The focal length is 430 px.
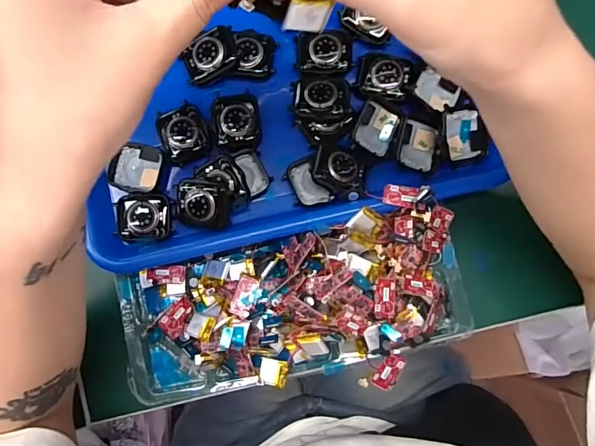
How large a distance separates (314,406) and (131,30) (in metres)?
0.426

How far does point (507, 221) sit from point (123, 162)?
11.77 inches

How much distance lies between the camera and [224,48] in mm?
326

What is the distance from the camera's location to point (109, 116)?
0.481 ft

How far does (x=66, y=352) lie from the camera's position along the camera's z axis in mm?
240

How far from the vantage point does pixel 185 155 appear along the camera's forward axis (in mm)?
328

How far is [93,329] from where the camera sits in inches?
13.43

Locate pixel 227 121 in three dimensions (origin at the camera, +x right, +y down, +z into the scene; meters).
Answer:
(-0.054, -0.077, 0.328)

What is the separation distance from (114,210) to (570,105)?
28.7cm

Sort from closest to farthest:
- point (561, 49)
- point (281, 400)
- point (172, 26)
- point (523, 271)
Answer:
point (172, 26)
point (561, 49)
point (523, 271)
point (281, 400)

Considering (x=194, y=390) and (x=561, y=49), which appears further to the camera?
(x=194, y=390)

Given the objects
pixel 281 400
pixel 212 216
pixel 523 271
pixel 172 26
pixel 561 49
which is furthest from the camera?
pixel 281 400

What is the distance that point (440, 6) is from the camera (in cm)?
16.3

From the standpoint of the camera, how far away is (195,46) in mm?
328

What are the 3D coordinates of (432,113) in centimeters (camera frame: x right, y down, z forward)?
(10.1, -8.2, 34.1)

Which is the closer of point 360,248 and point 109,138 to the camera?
point 109,138

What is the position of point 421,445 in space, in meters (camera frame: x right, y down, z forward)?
(0.091, 0.165, 0.324)

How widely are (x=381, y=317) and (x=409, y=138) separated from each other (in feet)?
0.447

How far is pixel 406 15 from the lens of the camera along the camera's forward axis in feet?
0.543

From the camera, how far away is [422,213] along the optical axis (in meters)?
0.315

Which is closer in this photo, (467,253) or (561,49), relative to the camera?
(561,49)

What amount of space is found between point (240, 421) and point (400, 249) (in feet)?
0.975
